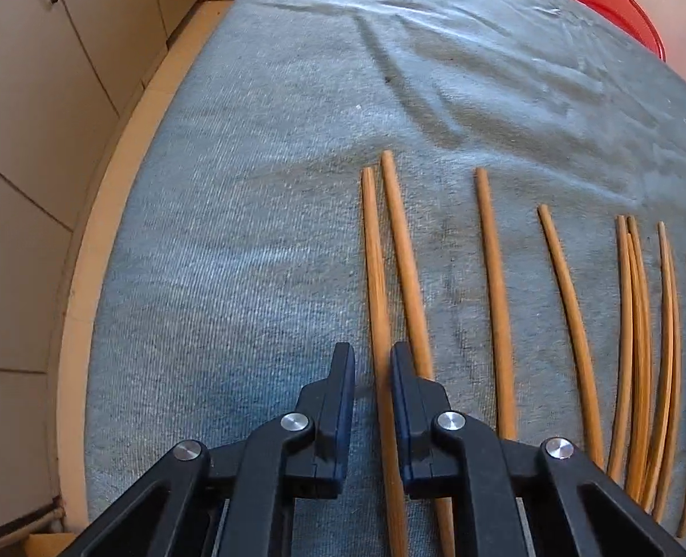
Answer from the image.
Q1. How far is the surface at <310, 338> from me, looking through this camera? Give it in cm. A rough figure will do.
A1. 13

Q2. Which one is less deep in the scene, the surface at <161, 142> or the surface at <360, 59>?
A2. surface at <161, 142>

Q3. Camera distance of the surface at <447, 225>? Give it in cm. A rough figure will do.
A3. 15

Q4. Taking depth into account, what's the distance between the surface at <609, 123> and the surface at <625, 464>? Give it in cm. A rough figure will do.
A4. 25

Q5. Tell me the distance from the viewpoint to the surface at <341, 293>. Give it in cm. A rough figure will do.
A5. 14

Q6. Of the surface at <609, 123> and the surface at <625, 464>, which lies nearer to the camera?
A6. surface at <625, 464>

